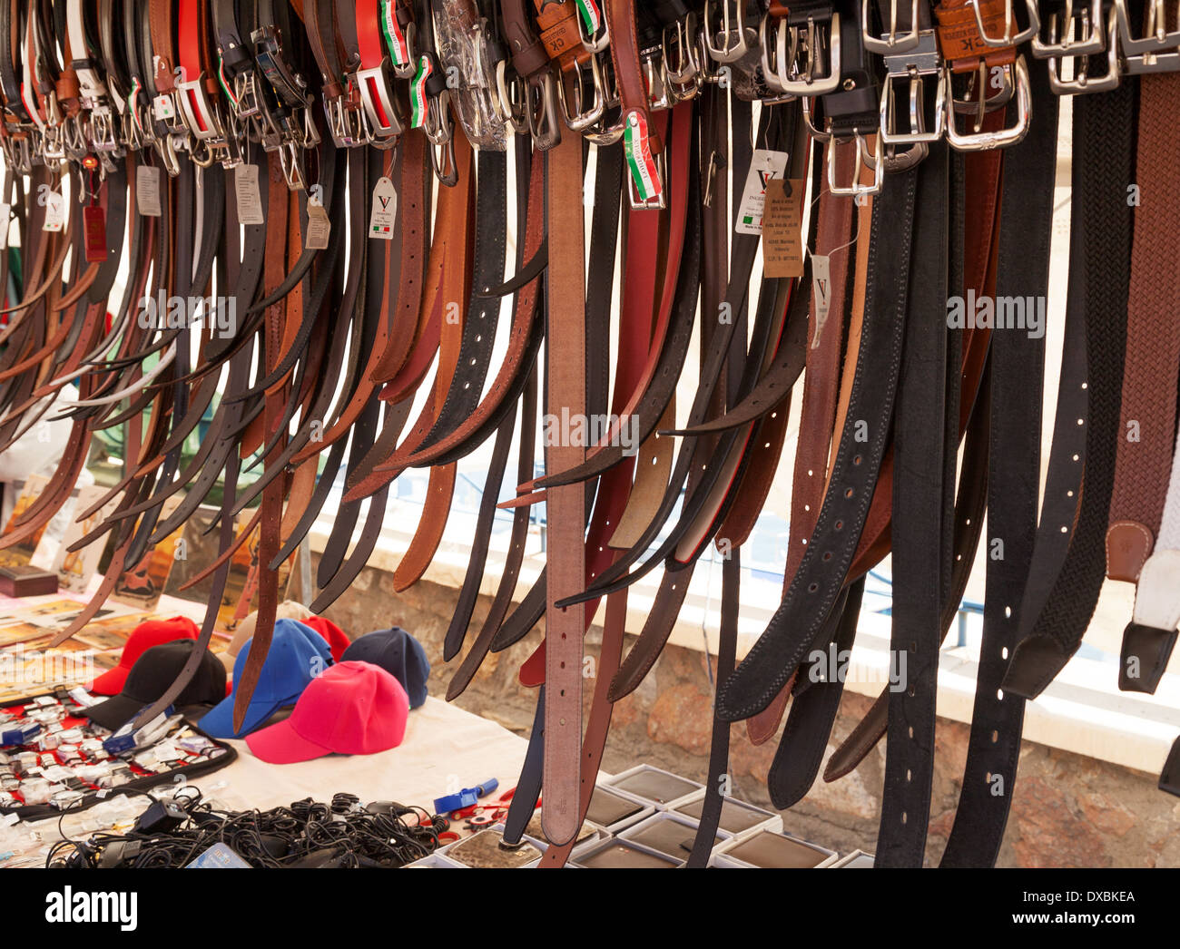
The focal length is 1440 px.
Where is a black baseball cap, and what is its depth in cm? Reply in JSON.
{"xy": [160, 681], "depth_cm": 222.1}
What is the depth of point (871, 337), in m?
1.157
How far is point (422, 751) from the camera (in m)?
2.102
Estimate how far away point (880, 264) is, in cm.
115.5
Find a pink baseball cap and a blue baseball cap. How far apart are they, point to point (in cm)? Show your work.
Pink baseball cap: pixel (338, 717), depth ≈ 206.5 cm
Blue baseball cap: pixel (274, 678), depth ≈ 220.9 cm
Difference in the image plane ≈ 12.8 cm
Depth difference = 220.9 − 206.5 = 14.4 cm
Straight-line distance = √(difference in the image plane² + depth difference²) = √(12.8² + 14.4²) = 19.3 cm
